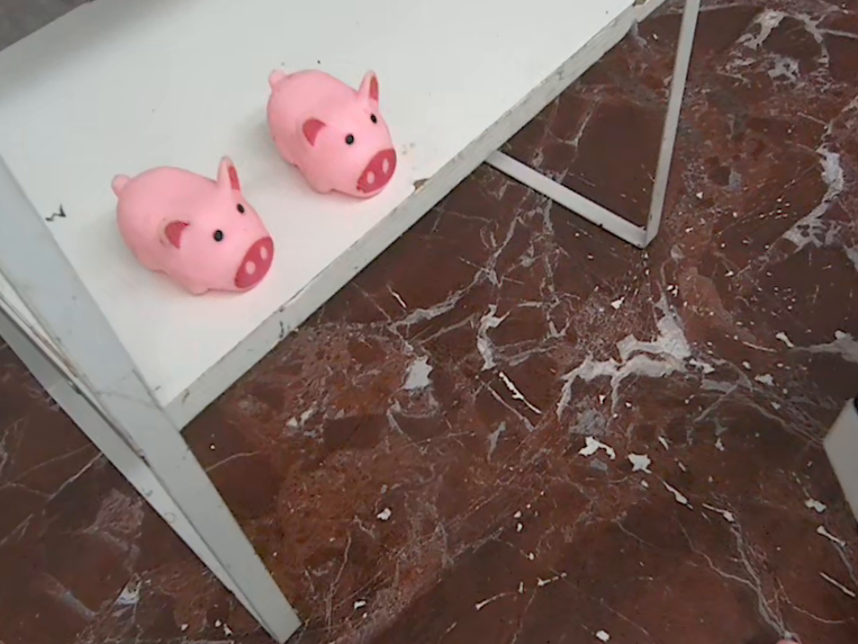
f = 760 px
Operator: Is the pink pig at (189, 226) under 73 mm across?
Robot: yes
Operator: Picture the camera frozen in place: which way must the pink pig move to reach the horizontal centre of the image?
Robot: right
